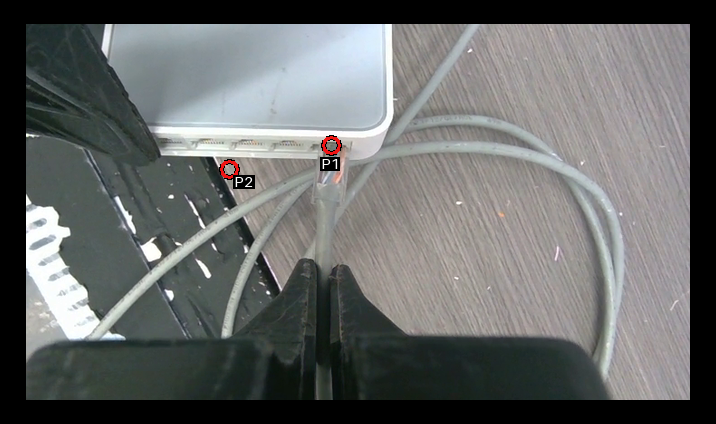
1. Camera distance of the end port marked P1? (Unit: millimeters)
~140 millimetres
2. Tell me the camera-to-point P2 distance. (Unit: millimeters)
~237 millimetres
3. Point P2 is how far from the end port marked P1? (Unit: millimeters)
~120 millimetres
